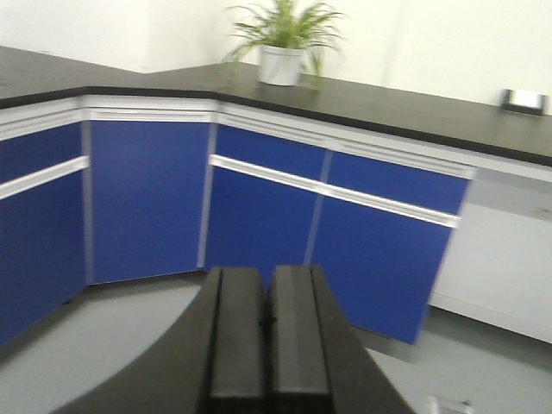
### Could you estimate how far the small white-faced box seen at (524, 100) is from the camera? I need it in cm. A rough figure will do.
about 161cm

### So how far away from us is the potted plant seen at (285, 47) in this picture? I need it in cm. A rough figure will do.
about 155cm

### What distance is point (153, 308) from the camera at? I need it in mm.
about 1518mm

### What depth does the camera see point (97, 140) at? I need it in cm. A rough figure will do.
about 127cm

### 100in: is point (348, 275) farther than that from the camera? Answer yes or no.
no

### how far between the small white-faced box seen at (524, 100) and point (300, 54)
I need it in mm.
about 860mm

